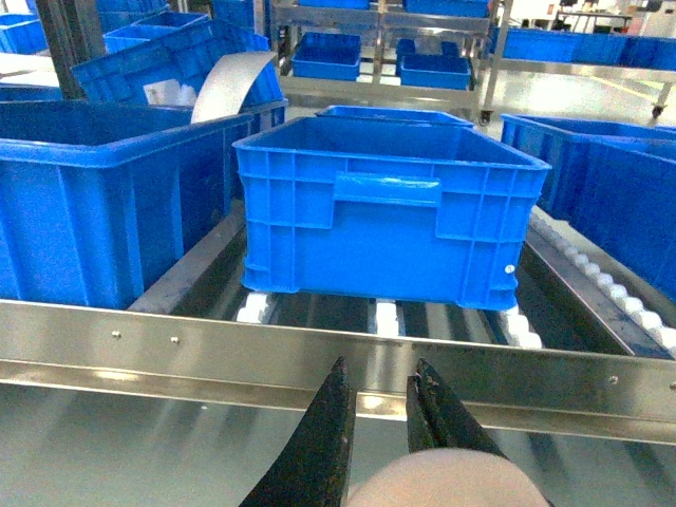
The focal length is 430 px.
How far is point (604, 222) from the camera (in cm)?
70.3
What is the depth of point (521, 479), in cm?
6.0
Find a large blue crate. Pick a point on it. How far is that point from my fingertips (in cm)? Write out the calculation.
Where the fingertips would meet: pixel (384, 359), depth ≈ 10.0 cm
Large blue crate: pixel (370, 208), depth ≈ 42.2 cm
Forward = object depth - fingertip depth = 42.2 - 10.0 = 32.2 cm
Right of the fingertips ≈ 1.4 cm
Down from the fingertips ≈ -7.7 cm
Distance = √(forward² + right² + down²) = √(32.2² + 1.4² + (-7.7)²) = 33.1 cm
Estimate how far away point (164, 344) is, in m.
0.387
